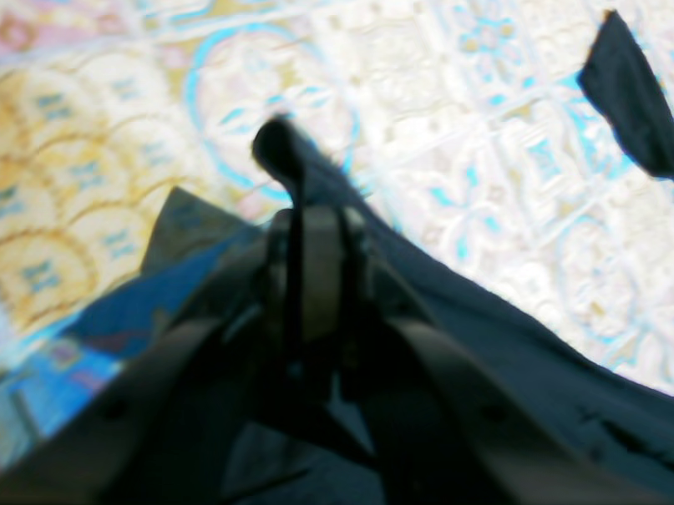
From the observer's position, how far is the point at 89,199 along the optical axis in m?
0.17

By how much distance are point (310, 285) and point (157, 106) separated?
131 mm

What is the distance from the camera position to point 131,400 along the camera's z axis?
0.209 ft

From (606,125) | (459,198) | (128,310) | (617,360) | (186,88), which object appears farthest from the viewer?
(606,125)

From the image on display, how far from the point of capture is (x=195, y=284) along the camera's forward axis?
18.0 centimetres

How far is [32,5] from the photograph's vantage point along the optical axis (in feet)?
0.56

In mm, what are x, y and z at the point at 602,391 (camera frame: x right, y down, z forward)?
(156, 82, 271)

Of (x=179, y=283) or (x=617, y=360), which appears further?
(x=617, y=360)

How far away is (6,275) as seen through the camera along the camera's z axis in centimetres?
14.8

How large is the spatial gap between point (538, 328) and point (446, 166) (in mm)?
105

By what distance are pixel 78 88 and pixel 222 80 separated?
0.06 metres

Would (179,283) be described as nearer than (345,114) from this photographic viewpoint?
Yes

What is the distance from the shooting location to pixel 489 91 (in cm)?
30.0

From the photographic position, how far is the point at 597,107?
0.36m

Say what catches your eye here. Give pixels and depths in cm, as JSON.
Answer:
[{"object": "black fabric", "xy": [524, 353], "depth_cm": 24.8}]

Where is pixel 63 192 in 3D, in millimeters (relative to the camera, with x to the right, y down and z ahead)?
(-101, -22, 162)

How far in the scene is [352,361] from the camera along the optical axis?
0.328ft

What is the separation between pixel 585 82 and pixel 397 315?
0.35 metres
